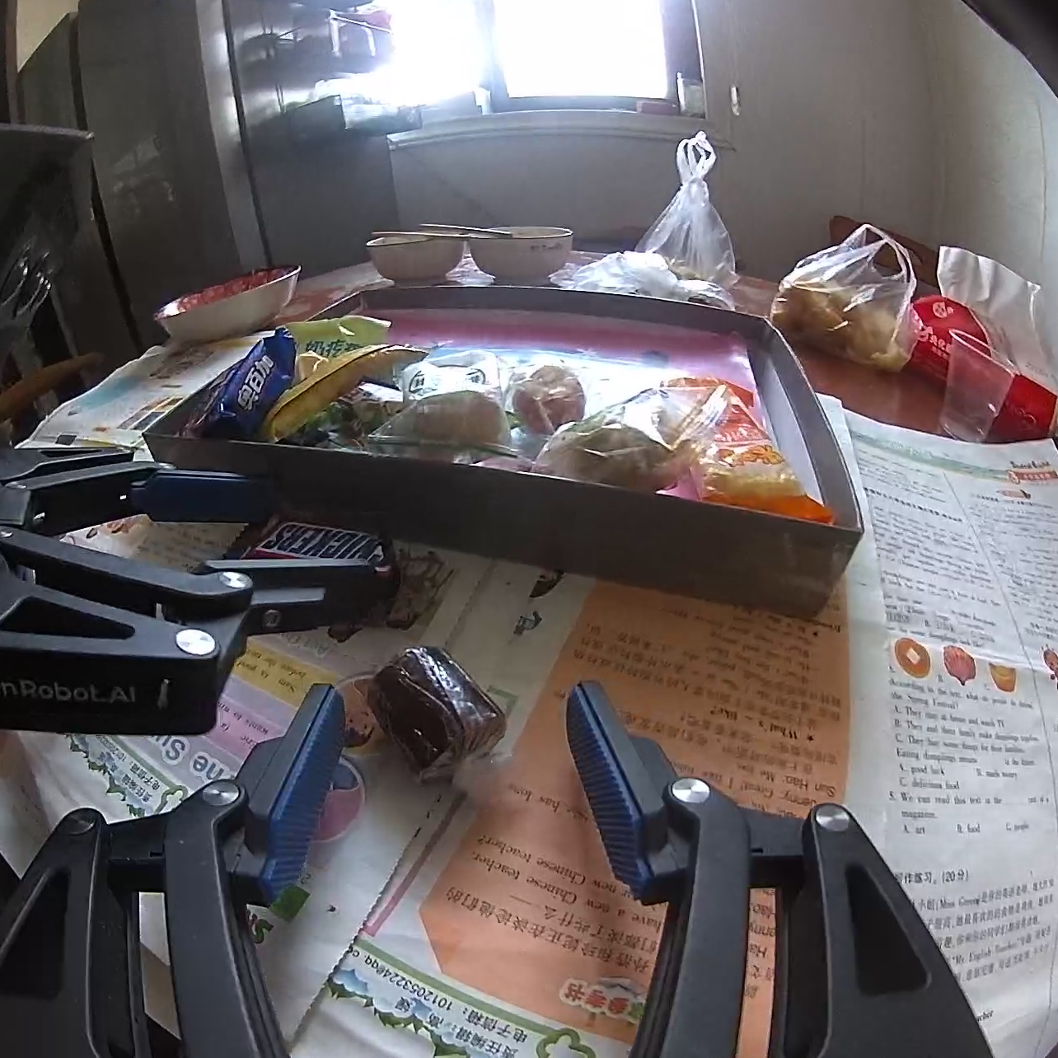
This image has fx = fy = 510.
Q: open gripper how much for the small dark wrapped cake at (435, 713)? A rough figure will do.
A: About 3 cm.
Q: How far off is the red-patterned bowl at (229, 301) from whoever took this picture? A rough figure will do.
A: Somewhere near 40 cm.
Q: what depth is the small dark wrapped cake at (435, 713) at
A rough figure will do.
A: 11 cm or so.
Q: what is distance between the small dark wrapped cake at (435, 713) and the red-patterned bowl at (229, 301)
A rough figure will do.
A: About 46 cm, straight-line.
